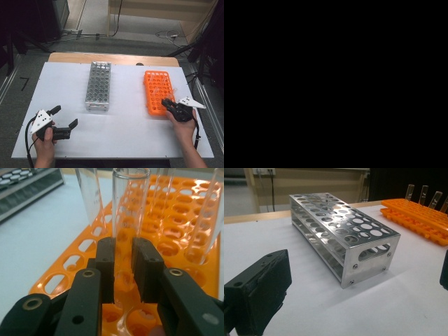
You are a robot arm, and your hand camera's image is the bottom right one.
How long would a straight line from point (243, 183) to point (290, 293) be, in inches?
Around 174.7 in
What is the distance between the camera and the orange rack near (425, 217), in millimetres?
Around 392 mm
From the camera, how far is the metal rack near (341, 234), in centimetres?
Around 21.3 cm
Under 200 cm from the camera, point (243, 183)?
No
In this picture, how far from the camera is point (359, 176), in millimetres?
Around 1778 mm
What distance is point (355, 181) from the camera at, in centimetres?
Around 179.2 cm
